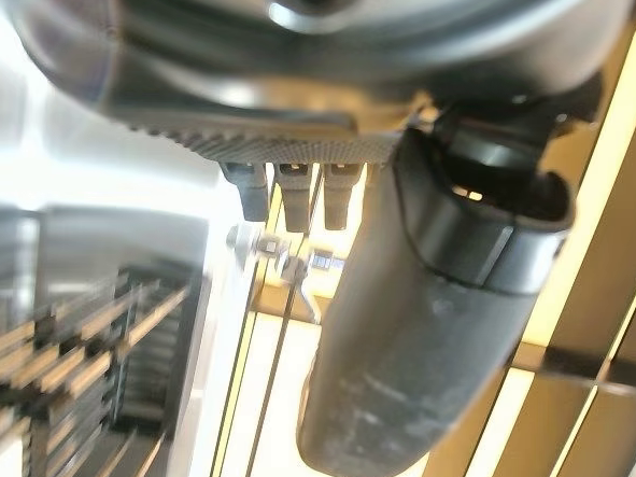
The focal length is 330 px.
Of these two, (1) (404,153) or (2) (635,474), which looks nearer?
(1) (404,153)

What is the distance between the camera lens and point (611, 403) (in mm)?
605

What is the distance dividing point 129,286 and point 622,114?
0.826m

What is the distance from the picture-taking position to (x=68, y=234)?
0.383 meters

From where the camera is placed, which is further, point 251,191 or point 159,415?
point 159,415

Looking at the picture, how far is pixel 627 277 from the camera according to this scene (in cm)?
52.9

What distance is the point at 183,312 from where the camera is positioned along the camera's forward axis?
37.2 cm

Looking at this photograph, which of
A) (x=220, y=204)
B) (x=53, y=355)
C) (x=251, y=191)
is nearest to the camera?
(x=251, y=191)

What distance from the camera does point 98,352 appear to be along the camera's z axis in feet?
0.752

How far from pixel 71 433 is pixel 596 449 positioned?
89.1 centimetres

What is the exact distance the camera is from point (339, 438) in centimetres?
6.6

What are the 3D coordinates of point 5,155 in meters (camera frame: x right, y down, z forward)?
(-0.306, -0.081, 0.341)

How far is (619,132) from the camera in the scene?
0.578m

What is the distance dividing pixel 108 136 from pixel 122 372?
26.0cm

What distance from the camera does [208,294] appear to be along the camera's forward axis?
1.264 feet

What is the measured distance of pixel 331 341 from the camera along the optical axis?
0.204ft

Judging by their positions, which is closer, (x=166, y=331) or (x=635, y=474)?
(x=166, y=331)

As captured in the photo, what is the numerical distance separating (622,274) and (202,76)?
73.7 cm

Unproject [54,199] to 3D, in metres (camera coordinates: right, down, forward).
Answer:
(-0.288, -0.041, 0.377)

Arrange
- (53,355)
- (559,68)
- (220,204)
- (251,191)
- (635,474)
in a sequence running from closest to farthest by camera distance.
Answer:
(559,68) → (251,191) → (53,355) → (220,204) → (635,474)

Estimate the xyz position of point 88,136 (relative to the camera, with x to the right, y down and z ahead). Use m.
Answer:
(-0.240, -0.106, 0.365)

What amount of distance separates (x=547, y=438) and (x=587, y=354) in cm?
18.6

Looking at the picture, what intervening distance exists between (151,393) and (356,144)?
1.422ft
